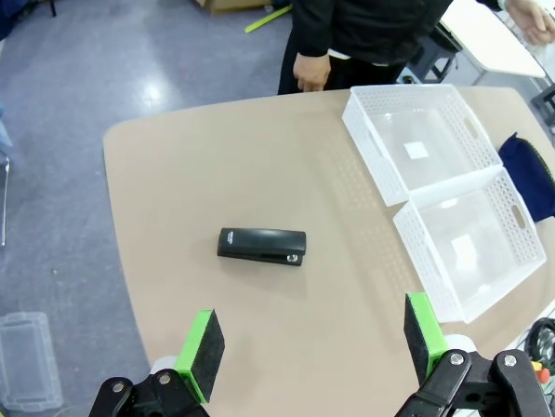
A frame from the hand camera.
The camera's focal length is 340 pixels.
Euclidean distance the surface at (502,247) to the surface at (181,172) (centimeters) ... 62.8
the surface at (23,298) z-depth (centimeters) ... 109.2
the surface at (502,247) observed depth (centimeters) ... 58.5
the surface at (330,43) distance from lens (centimeters) ... 67.3
3D dist the surface at (85,235) to the surface at (152,327) (centimeters) ... 109.4
nearest pick (the surface at (152,327), the surface at (181,172)) ... surface at (152,327)
distance the surface at (23,298) to the surface at (330,43) (centimeters) ... 144.5
